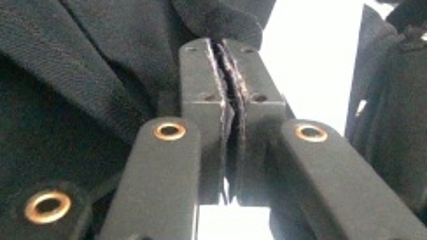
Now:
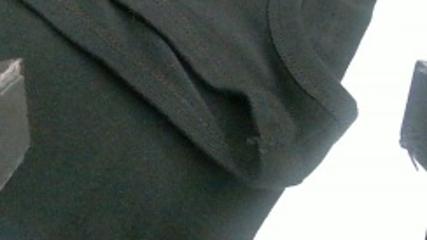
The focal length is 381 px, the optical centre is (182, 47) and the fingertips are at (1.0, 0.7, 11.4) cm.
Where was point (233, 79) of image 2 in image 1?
[127, 45]
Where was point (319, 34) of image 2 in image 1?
[231, 1]
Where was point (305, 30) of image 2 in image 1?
out of view
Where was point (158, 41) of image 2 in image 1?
out of view
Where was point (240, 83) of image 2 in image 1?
[135, 49]
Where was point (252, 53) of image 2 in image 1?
[149, 11]
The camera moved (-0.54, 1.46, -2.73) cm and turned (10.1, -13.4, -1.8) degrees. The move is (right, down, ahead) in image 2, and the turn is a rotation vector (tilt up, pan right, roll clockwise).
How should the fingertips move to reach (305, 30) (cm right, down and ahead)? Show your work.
In image 1: out of view, so can't triangulate
Estimated depth ≈ 18.8 cm
Right of the camera = (x - centre x) * depth / focal length = (305 - 182) * 18.8 / 381 = 6.1 cm
Down from the camera = (y - centre y) * depth / focal length = (30 - 47) * 18.8 / 381 = -0.8 cm
Offset = (right, down, depth) - fingertips = (6.1, -0.8, 18.8) - (1.0, 0.7, 11.4) = (5.1, -1.5, 7.4) cm
Between the fingers? no
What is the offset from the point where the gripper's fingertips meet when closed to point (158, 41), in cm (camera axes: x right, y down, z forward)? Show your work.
In image 1: out of view, so can't triangulate
Estimated depth ≈ 16.7 cm
Right of the camera = (x - centre x) * depth / focal length = (158 - 182) * 16.7 / 381 = -1.1 cm
Down from the camera = (y - centre y) * depth / focal length = (41 - 47) * 16.7 / 381 = -0.3 cm
Offset = (right, down, depth) - fingertips = (-1.1, -0.3, 16.7) - (1.0, 0.7, 11.4) = (-2.1, -1.0, 5.3) cm
Between the fingers? no
